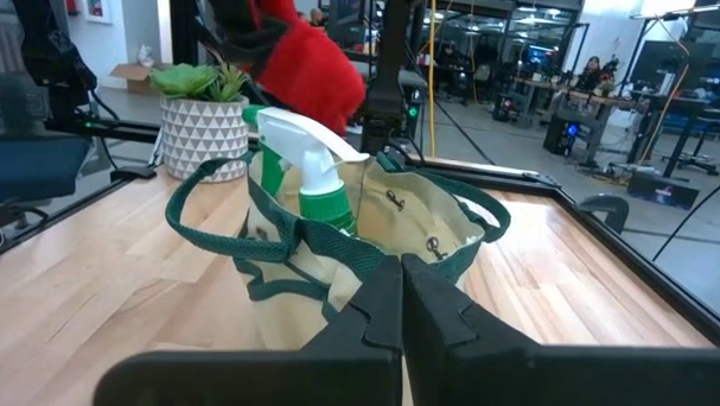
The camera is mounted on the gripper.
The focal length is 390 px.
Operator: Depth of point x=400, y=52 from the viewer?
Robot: 66 centimetres
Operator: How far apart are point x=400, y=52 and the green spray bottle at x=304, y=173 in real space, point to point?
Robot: 50 centimetres
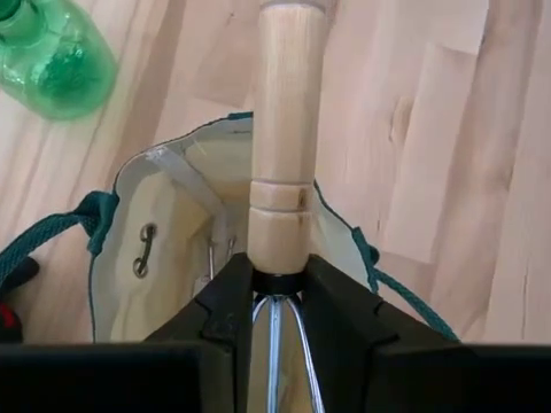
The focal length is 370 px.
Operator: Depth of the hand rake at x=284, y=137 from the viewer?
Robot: 9 centimetres
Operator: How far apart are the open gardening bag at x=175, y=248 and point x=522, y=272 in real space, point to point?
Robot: 28 centimetres
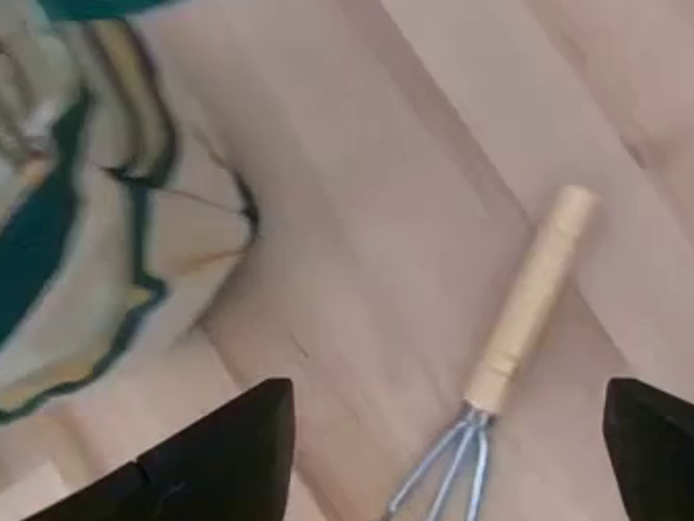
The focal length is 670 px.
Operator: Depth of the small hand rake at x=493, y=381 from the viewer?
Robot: 25 centimetres
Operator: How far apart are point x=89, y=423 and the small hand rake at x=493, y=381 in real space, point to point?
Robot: 18 centimetres
